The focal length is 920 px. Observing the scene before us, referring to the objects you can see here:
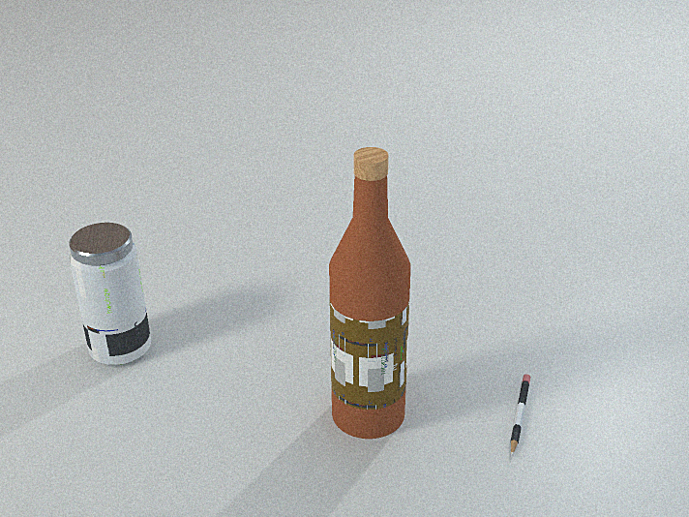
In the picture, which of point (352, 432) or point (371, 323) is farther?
point (352, 432)

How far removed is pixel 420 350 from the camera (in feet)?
3.408

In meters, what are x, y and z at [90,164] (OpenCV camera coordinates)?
(-0.393, -0.146, 1.415)

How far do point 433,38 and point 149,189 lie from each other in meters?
0.764

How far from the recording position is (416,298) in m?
1.121

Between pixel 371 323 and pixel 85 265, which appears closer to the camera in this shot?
pixel 371 323

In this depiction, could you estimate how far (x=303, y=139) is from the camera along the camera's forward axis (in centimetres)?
147.8

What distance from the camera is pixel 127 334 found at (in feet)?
3.269

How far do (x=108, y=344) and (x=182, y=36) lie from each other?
1.032m

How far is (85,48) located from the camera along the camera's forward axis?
181.5 centimetres

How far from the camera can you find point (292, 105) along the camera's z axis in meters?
1.589

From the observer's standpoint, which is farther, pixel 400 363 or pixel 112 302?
pixel 112 302

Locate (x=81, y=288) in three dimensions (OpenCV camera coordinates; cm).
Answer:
(-27.6, 3.2, 96.3)

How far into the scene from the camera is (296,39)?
1.850 meters

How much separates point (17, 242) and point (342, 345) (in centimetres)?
57.6

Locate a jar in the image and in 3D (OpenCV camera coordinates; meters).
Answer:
(109, 292), at (-0.246, 0.036, 0.960)

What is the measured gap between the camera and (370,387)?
88.6 cm

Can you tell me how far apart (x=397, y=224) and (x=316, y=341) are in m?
0.274

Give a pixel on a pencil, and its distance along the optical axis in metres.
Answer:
[520,412], 0.944 metres

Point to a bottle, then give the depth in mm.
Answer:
[369,310], 834 mm
